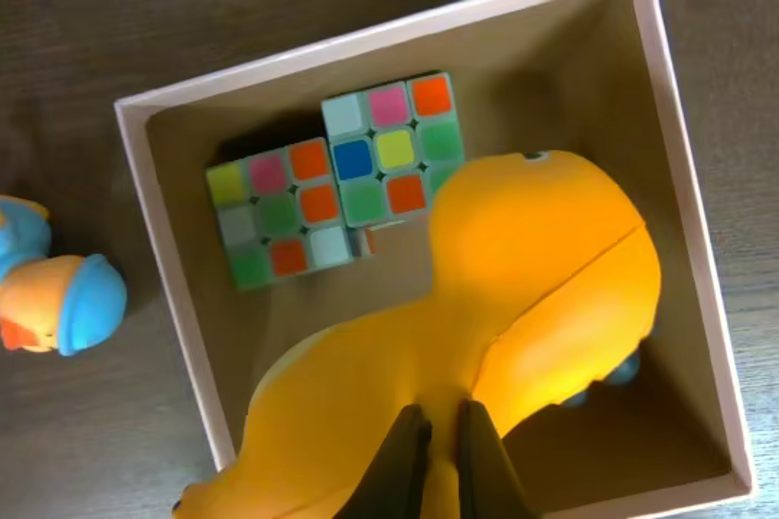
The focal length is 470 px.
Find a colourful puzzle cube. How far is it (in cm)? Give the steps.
Pixel: (393, 121)
Endpoints: (384, 86), (411, 215)
Apparent size = √((411 − 384)² + (215 − 86)²) = 132 px
Real size ≈ 5.7 cm
Depth = focal length × real size ÷ apparent size = 470 × 5.7 ÷ 132 = 20.3 cm
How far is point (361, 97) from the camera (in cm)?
20.2
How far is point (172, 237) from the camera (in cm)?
17.1
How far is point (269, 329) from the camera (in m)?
0.236
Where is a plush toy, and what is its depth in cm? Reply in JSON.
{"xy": [55, 296], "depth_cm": 23.0}
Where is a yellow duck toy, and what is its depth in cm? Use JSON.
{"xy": [534, 316], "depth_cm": 10.7}
